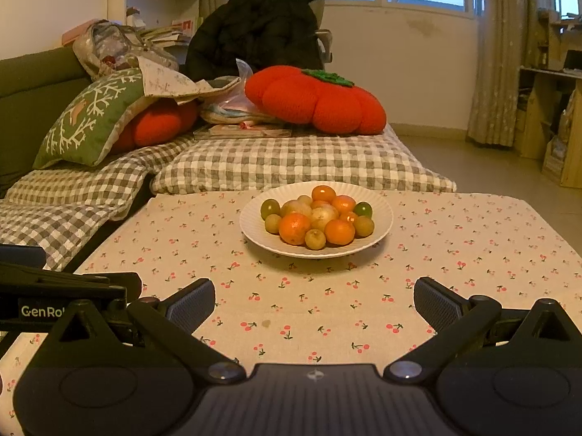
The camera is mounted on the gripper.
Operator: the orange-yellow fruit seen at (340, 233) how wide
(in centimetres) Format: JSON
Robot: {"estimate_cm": 3.6}
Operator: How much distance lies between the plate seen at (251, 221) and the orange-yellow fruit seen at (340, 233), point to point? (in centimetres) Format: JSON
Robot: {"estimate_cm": 12.8}
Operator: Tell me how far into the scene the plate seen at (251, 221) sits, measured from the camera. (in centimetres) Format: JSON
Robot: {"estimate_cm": 41.5}
